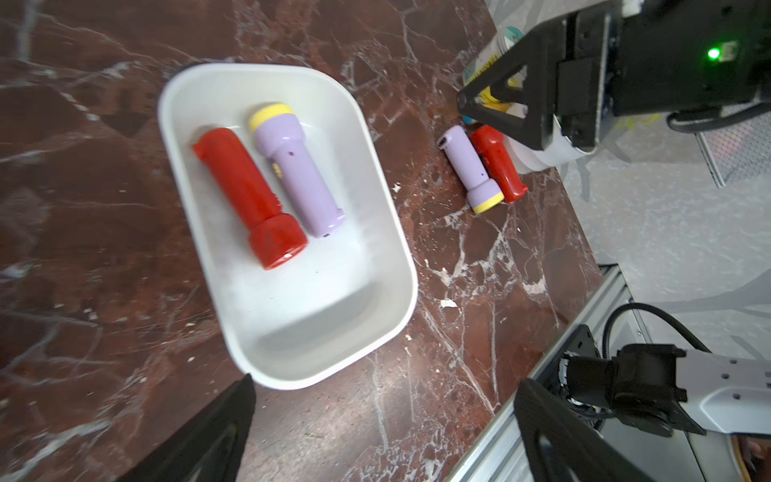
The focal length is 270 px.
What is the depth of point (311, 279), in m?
0.278
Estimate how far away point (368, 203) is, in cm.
29.3
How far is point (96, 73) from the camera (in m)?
0.229
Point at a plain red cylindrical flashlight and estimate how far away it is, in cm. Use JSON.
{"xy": [277, 236], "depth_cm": 23.0}
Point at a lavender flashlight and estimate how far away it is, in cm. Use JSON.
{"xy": [274, 124], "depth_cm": 24.7}
